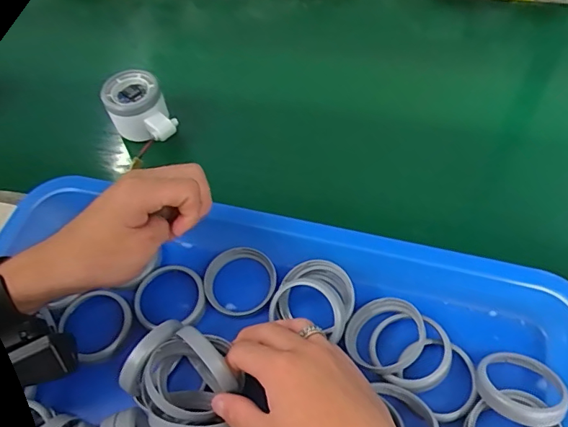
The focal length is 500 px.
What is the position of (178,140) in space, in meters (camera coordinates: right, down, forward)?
(-0.115, -0.079, 0.543)

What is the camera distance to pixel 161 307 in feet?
1.351

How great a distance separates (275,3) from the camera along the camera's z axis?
72.3cm

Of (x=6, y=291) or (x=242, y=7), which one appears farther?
(x=242, y=7)

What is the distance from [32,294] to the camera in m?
0.321

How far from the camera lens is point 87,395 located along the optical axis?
0.384 m

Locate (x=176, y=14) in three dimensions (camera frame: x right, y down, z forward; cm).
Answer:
(-15.5, -28.9, 72.5)

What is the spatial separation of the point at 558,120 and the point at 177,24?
24.00 inches

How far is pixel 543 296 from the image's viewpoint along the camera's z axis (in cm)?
37.0

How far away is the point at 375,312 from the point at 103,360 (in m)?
0.215

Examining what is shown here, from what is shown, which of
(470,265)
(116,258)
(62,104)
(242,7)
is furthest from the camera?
(242,7)

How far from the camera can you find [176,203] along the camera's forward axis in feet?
1.079

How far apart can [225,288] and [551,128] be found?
64.1cm

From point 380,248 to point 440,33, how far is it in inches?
17.82

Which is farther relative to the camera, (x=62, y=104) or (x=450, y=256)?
(x=62, y=104)

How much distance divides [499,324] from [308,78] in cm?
64.3

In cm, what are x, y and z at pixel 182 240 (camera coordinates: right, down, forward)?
(-8.8, 2.3, 43.3)

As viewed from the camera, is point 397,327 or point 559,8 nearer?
point 397,327

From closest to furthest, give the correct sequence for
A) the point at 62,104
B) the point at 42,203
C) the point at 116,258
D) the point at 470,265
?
the point at 116,258 < the point at 470,265 < the point at 42,203 < the point at 62,104

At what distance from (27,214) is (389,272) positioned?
1.082 ft

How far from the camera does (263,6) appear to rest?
728 mm

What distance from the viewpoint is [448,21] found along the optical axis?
2.250 feet

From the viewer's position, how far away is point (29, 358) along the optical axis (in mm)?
334
